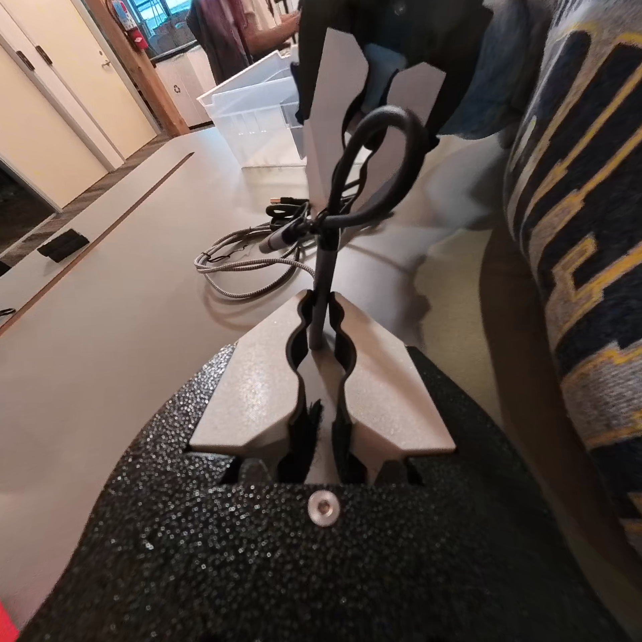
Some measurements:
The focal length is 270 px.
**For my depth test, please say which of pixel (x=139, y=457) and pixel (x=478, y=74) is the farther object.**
pixel (x=478, y=74)

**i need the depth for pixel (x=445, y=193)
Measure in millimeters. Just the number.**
271

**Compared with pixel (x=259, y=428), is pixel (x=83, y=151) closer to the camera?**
Nope

